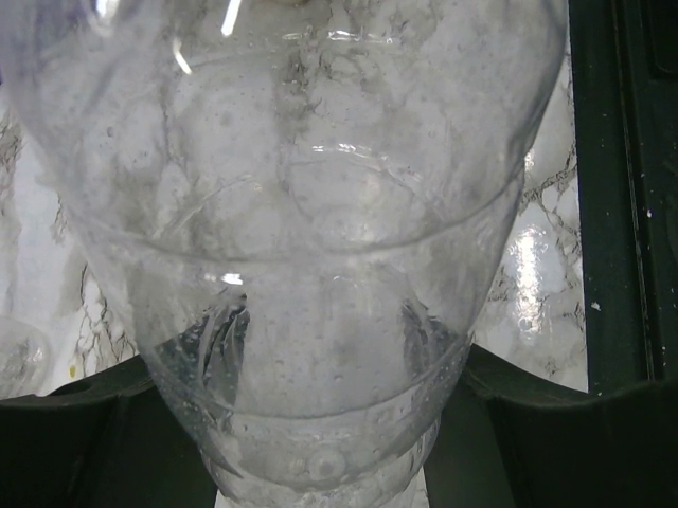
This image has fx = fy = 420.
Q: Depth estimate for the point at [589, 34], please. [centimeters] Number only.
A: 30
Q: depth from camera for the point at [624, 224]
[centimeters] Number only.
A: 26
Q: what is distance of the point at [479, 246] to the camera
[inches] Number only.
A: 10
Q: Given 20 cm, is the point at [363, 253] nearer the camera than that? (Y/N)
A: N
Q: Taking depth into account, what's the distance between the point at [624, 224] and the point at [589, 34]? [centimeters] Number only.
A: 15
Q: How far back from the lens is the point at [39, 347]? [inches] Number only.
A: 12
